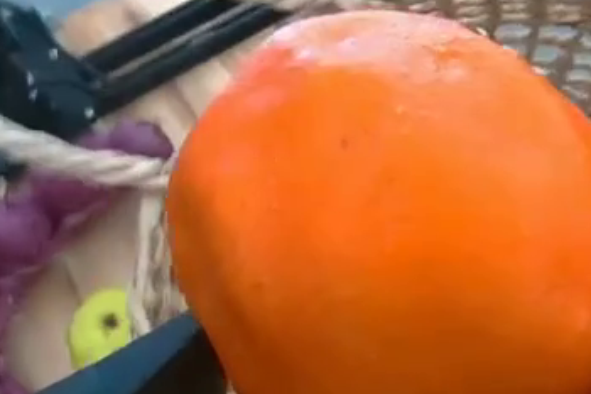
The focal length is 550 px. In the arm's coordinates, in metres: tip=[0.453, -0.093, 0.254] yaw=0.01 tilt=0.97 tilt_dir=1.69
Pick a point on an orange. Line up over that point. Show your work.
Orange: at (404, 244)
Spot straight below the gripper: (400, 314)
Offset right in the picture ~ 0.004 m
Offset up in the picture ~ -0.011 m (measured parallel to the ground, though from here the point appears above the landing spot)
Picture right, in the arm's axes = (cos(yaw), sin(yaw)) = (cos(0.01), sin(0.01)) = (1.000, 0.010)
Picture up, in the arm's axes = (-sin(yaw), cos(yaw)) = (-0.010, 1.000)
Move = offset right * picture right + offset up * picture up = 0.004 * (1.000, 0.010) + (-0.011) * (-0.010, 1.000) = (0.004, -0.011) m
Goal = tip + move = (0.453, -0.093) + (0.004, -0.011) = (0.457, -0.104) m
Length of the move = sqrt(0.004**2 + (-0.011)**2) = 0.012 m
Lined up before moving (within 0.02 m)? 0.012 < 0.02, so yes
